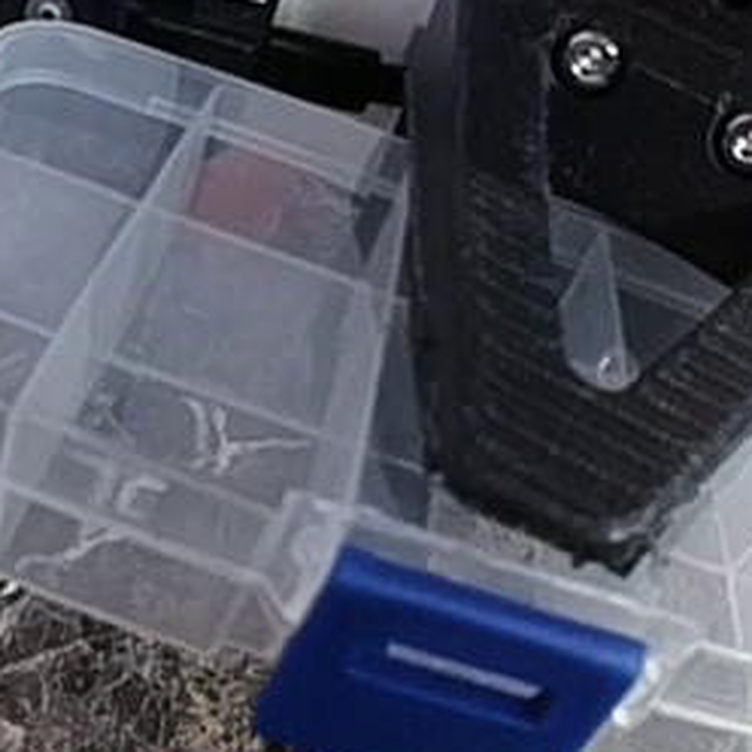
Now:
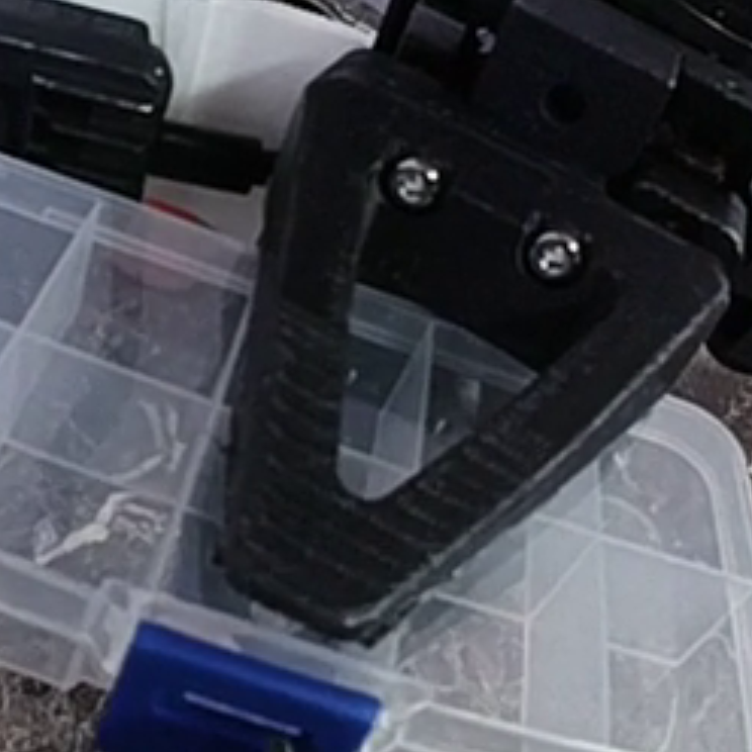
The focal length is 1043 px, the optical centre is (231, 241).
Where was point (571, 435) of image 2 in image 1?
moved
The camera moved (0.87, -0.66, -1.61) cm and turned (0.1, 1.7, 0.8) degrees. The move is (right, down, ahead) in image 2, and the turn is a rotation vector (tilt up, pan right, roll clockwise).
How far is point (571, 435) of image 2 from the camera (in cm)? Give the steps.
Same point in image 1: it moved, so can't triangulate
Depth ≈ 11.5 cm
